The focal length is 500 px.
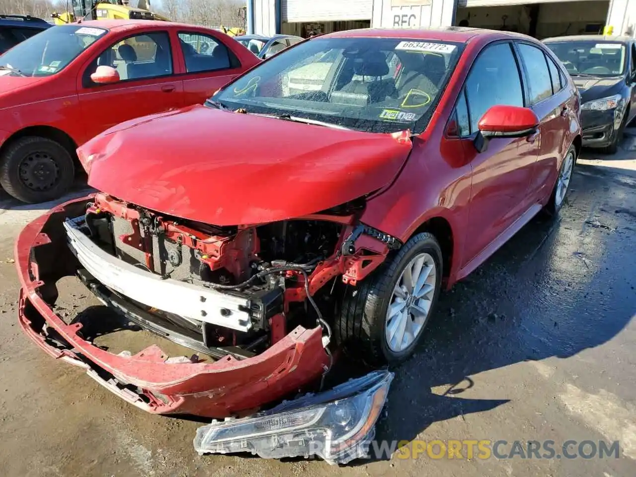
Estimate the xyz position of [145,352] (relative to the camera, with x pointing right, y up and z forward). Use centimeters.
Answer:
(-74, -49, 212)

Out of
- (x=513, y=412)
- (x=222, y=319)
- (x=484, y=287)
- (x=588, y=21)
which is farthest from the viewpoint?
(x=588, y=21)

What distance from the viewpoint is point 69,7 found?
72.8 ft

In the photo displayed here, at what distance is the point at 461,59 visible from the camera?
9.84 feet

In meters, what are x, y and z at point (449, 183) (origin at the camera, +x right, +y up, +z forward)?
(0.72, 0.30, 2.71)

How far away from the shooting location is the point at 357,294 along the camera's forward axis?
245cm

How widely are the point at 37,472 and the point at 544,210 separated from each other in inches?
193

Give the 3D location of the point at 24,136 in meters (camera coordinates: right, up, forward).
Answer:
(-2.95, 1.03, 4.99)

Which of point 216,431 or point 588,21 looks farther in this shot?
point 588,21

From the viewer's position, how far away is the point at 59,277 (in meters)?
2.98

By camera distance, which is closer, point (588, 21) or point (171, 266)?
point (171, 266)

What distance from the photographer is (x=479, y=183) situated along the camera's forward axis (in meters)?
3.02

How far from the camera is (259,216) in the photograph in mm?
2037

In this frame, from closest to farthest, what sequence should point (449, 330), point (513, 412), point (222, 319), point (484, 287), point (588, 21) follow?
point (222, 319), point (513, 412), point (449, 330), point (484, 287), point (588, 21)

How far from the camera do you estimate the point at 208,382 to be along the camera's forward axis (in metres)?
1.92

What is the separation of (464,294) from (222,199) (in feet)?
7.44

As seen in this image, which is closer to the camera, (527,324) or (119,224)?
(119,224)

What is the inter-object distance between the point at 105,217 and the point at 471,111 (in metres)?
2.24

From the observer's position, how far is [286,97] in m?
3.26

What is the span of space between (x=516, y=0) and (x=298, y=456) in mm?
16281

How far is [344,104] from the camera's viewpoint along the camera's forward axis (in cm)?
303

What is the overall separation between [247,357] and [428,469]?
0.97 m

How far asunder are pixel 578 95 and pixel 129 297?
4.80m
